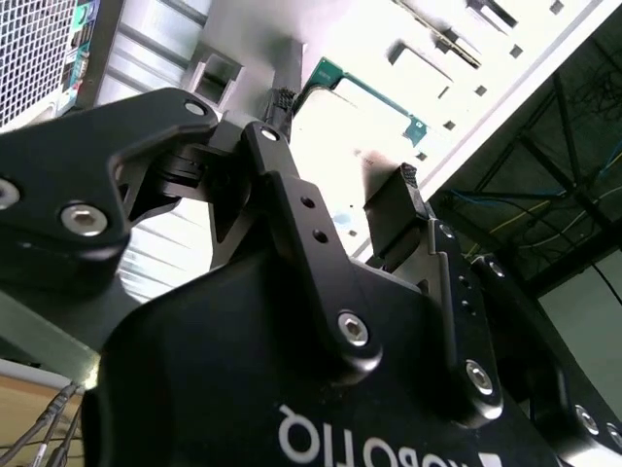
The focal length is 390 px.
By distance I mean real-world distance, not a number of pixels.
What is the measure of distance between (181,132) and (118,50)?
0.918 ft

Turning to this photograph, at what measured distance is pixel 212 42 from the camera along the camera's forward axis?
309 mm

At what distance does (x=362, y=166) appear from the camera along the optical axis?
15.4 centimetres

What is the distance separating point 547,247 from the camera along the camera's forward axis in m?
1.592

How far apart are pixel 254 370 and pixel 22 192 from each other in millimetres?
47

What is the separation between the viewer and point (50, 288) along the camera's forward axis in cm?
6.2

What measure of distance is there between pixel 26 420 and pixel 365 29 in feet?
4.064

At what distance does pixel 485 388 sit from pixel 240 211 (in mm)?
74

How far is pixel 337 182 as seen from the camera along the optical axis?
6.17 inches

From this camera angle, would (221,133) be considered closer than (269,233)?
No

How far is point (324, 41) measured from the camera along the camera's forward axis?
31.2 centimetres

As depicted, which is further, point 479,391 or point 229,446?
point 479,391

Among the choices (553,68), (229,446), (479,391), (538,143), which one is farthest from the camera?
(538,143)

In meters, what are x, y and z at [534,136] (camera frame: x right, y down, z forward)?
(0.740, -0.314, 1.254)

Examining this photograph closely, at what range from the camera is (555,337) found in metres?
0.111

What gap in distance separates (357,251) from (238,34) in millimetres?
274

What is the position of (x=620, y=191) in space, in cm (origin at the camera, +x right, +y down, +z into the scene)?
(117.2, -15.4, 143.1)

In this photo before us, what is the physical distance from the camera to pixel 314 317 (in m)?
0.069

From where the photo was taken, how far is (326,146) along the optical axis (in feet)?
0.476

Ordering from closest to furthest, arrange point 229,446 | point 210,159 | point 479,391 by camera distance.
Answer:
1. point 229,446
2. point 479,391
3. point 210,159

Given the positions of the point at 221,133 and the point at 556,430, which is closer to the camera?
the point at 556,430

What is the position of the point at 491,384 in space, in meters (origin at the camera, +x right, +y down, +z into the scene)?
(0.037, 0.031, 0.078)

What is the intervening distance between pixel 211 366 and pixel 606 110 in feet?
5.172
